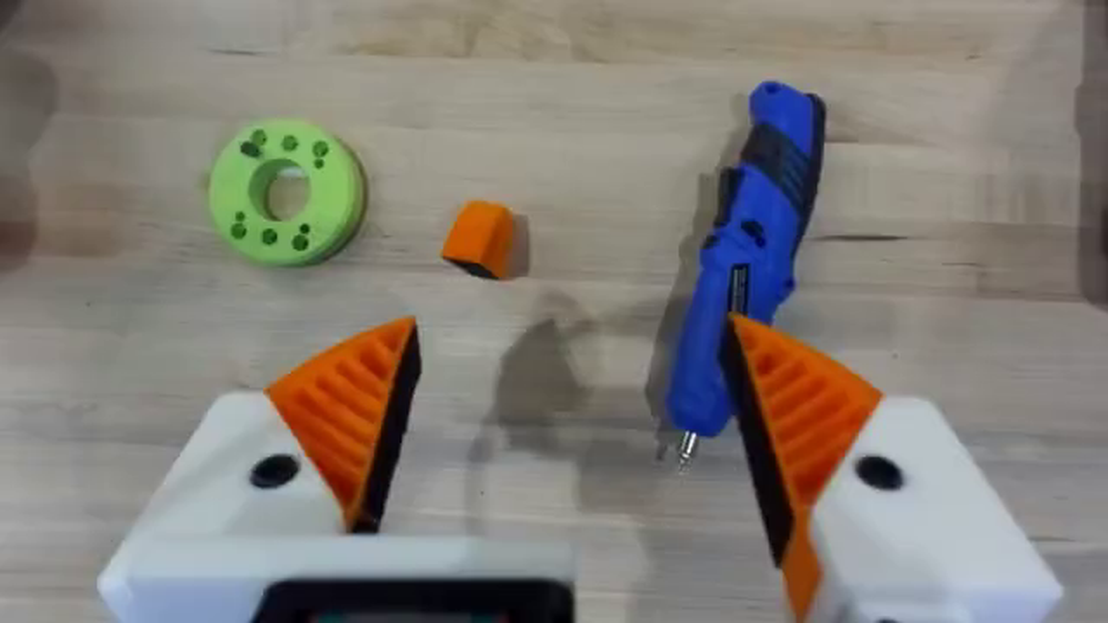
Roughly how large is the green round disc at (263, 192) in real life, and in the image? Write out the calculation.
Physical size ≈ 9.1 cm
Opposite edges: (208, 192), (362, 192)
Apparent size = 362 - 208 = 154 px
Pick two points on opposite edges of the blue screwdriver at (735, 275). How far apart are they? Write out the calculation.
Physical size ≈ 5.3 cm
Opposite edges: (700, 267), (792, 290)
Apparent size = √((792 - 700)² + (290 - 267)²) = 95 px
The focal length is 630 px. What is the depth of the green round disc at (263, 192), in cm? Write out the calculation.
Depth = focal length × physical size / apparent size = 630 × 9.1 / 154 = 37.2 cm
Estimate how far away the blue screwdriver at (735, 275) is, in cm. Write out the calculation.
Depth = focal length × physical size / apparent size = 630 × 5.3 / 95 = 35.1 cm
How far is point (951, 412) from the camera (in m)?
0.37
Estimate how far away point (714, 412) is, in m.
0.34
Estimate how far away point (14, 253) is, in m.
0.40
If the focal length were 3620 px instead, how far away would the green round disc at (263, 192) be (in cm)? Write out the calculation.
Depth = focal length × physical size / apparent size = 3620 × 9.1 / 154 = 213.9 cm
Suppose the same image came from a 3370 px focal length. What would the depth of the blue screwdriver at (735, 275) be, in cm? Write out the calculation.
Depth = focal length × physical size / apparent size = 3370 × 5.3 / 95 = 188.0 cm
